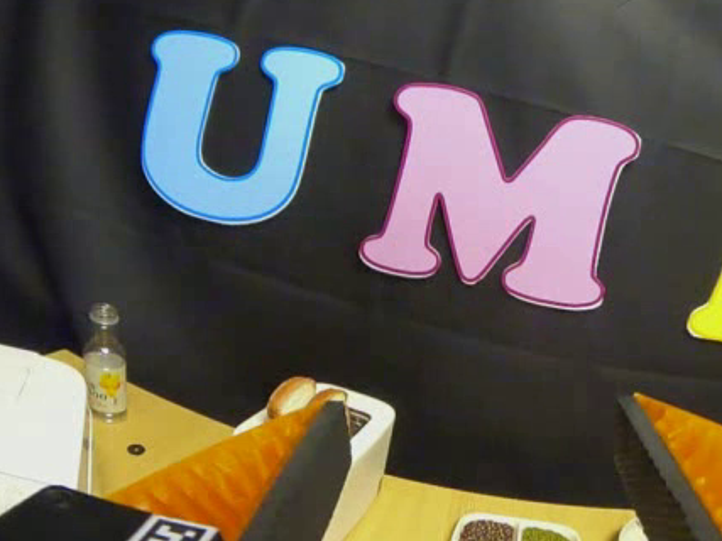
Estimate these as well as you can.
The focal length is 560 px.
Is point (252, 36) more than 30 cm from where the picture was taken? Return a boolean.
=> true
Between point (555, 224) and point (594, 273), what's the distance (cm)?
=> 10.2 cm
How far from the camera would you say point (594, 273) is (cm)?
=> 73.4 cm
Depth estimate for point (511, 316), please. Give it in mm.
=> 771 mm
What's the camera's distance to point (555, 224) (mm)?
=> 731 mm
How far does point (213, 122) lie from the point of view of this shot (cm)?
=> 80.2 cm
